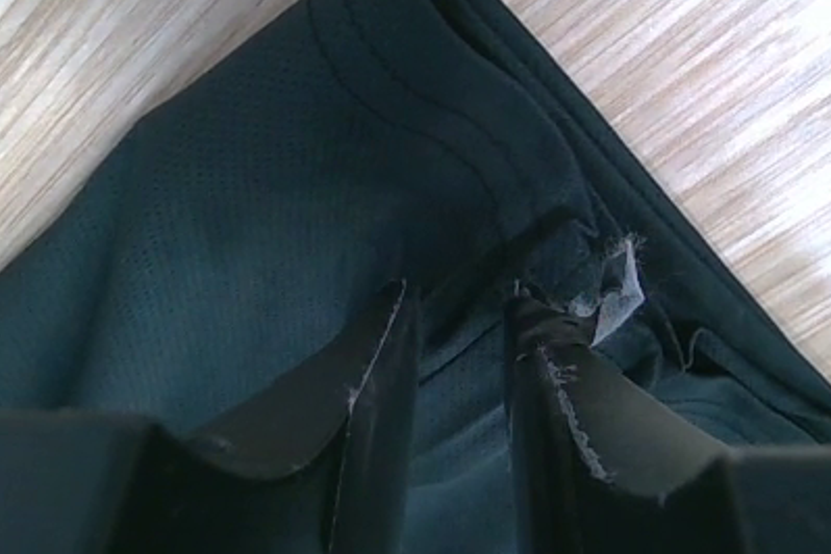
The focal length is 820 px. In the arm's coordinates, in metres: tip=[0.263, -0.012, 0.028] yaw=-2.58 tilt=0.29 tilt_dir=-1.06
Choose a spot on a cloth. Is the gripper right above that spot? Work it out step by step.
Cloth: pixel (394, 134)
Spot straight below the gripper: (458, 260)
Gap right in the picture ≈ -0.011 m
Gap up in the picture ≈ 0.028 m
Picture right, in the arm's axes = (cos(yaw), sin(yaw)) = (cos(-2.58), sin(-2.58)) = (-0.846, -0.533)
Picture up, in the arm's axes = (-sin(yaw), cos(yaw)) = (0.533, -0.846)
Move = gap right × picture right + gap up × picture up = -0.011 × (-0.846, -0.533) + 0.028 × (0.533, -0.846) = (0.024, -0.018) m
Goal = tip + move = (0.263, -0.012) + (0.024, -0.018) = (0.287, -0.030) m
Distance to move = √(0.024² + (-0.018)²) = 0.030 m
Lined up (within 0.02 m)? 0.030 ≥ 0.02, so no
